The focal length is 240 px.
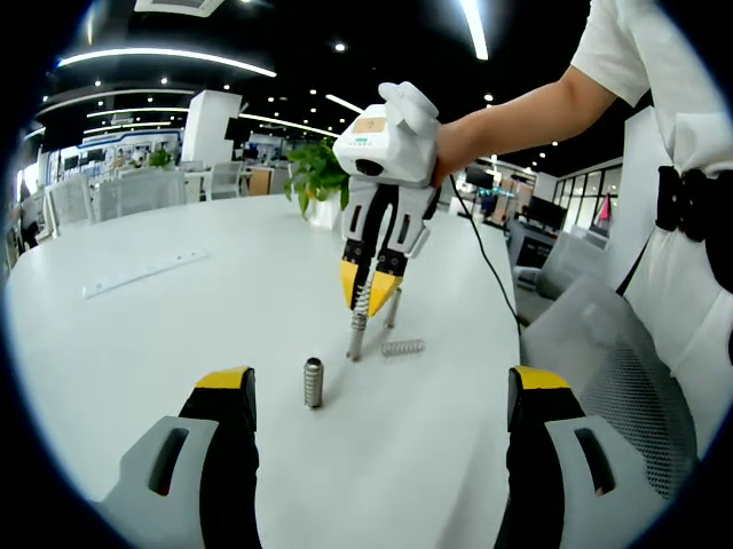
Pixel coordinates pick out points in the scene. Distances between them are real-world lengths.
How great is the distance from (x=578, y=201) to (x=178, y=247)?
5.935 m

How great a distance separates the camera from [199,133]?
145.77 inches

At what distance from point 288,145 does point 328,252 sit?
6616mm

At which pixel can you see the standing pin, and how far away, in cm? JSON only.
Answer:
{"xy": [313, 381], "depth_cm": 17.1}

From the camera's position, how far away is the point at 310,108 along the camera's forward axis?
207.95 inches

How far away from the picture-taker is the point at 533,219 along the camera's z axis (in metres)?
2.766

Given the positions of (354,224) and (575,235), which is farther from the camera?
(575,235)

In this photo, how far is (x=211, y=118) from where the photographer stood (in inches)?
148.85

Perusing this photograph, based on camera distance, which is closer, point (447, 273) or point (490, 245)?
point (447, 273)

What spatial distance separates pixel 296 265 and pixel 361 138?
13.53 inches

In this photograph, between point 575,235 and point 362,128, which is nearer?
point 362,128

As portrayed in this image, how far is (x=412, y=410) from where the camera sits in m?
0.205

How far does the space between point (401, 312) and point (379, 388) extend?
0.524ft

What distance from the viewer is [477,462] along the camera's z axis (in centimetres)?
14.9

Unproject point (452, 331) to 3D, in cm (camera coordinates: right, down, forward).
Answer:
(11.5, 9.6, 34.7)

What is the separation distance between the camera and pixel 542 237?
233.7cm

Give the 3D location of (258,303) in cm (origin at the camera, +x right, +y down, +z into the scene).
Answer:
(-16.9, 5.1, 31.5)

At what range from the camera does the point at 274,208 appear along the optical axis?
880 mm
